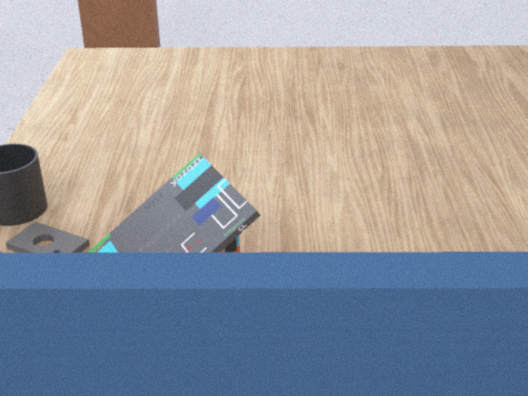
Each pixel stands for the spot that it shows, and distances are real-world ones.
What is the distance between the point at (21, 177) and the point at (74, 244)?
~120 millimetres.
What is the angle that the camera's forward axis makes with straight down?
~58 deg.
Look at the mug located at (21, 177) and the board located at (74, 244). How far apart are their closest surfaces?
~19 millimetres.
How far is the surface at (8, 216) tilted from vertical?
~0 deg.
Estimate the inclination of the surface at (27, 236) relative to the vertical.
~90 deg.
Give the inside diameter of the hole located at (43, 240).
~28 millimetres.
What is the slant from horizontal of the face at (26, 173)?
~90 deg.
